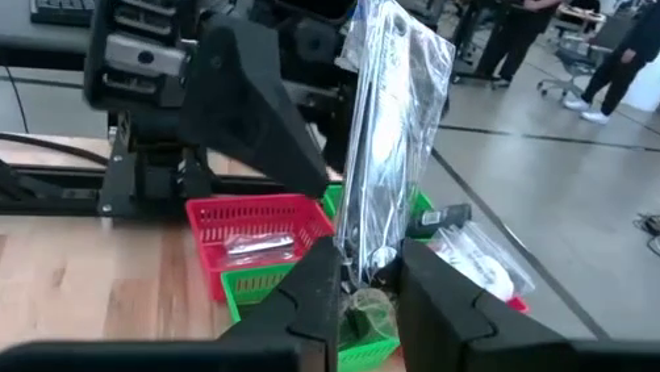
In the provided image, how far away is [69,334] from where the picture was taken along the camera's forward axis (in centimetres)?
36.4

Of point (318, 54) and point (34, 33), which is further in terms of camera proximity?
point (34, 33)

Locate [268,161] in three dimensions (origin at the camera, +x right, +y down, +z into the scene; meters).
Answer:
(-0.023, -0.010, 0.161)

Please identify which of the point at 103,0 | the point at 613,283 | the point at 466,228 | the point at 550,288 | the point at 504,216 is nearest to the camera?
the point at 103,0

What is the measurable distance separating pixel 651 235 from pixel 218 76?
3.480 m

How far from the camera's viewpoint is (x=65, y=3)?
819 millimetres

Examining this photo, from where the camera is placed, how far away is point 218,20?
6.54 inches

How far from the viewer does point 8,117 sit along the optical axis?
2124mm

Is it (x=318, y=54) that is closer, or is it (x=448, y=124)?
(x=318, y=54)

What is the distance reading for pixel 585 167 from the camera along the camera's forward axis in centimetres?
362.4

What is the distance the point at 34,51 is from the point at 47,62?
1.05 inches

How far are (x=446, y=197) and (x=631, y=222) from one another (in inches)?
56.03

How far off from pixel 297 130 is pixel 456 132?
12.062ft

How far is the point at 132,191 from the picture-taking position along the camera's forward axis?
1.652 feet

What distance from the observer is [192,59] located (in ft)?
0.584

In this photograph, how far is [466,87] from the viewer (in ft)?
16.099

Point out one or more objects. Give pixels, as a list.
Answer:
- clear packet (250, 247)
- clear sachet (391, 139)

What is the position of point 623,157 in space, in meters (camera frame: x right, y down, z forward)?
(2.863, -0.284, 4.142)
